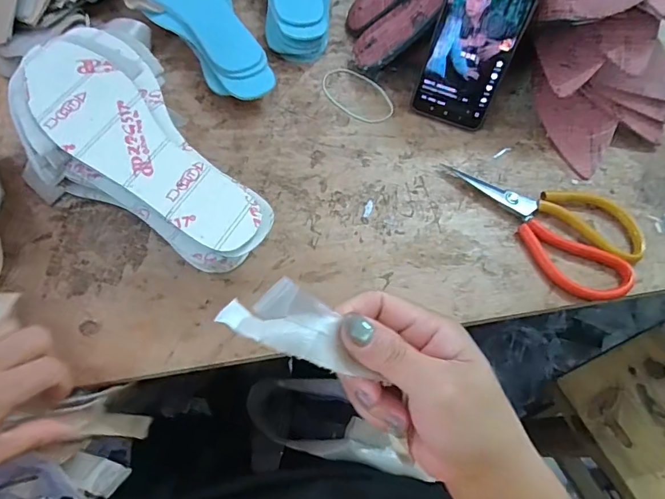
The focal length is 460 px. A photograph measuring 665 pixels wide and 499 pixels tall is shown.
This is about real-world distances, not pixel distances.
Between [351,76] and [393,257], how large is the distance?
0.223m

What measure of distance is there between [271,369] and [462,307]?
1.064ft

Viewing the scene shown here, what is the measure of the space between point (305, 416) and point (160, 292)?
10.28 inches

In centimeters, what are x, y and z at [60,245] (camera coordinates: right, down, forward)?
(-23.3, -0.3, 39.0)

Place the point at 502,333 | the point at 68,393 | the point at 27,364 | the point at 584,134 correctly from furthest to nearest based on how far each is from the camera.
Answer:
the point at 502,333 > the point at 584,134 > the point at 68,393 > the point at 27,364

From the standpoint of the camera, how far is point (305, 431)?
510mm

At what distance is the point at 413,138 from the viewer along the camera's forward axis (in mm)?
469

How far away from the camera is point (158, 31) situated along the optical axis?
51.1 cm

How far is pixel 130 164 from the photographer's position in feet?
1.117

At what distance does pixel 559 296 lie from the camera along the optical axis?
0.397 meters

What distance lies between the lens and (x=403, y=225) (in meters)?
0.422

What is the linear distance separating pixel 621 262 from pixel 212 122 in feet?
1.336

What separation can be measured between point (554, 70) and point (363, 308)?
350mm

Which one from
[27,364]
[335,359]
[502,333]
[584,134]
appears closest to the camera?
[335,359]

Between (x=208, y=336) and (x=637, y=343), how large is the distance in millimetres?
618

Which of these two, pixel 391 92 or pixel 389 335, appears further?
pixel 391 92

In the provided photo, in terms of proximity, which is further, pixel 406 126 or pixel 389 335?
pixel 406 126

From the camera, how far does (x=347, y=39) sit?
0.531 metres

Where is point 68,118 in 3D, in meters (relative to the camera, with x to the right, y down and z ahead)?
(-0.202, -0.100, 0.348)

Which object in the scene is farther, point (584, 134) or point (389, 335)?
point (584, 134)

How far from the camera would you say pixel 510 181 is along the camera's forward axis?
17.72 inches

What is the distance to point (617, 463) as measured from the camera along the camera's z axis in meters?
0.587

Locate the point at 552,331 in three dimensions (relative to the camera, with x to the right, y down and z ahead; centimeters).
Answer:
(53.8, 19.9, 111.2)
